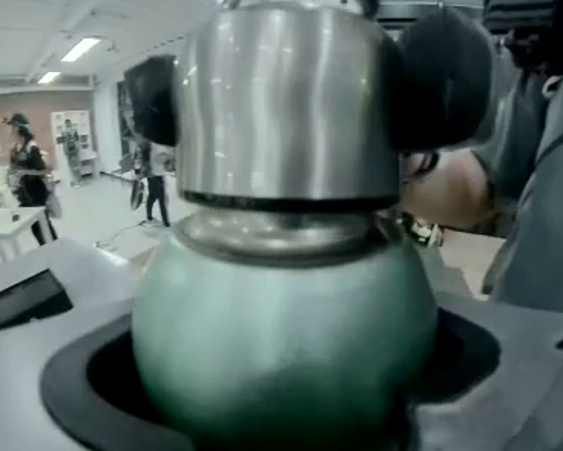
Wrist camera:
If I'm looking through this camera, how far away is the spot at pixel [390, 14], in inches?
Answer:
76.4in
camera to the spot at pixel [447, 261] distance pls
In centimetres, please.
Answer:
214.6cm
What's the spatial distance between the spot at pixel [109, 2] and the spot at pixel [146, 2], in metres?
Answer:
0.431m
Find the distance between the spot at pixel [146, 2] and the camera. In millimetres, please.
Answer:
1622mm
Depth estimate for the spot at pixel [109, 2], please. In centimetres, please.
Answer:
143.7cm
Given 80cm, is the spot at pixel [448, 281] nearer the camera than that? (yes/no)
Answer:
no
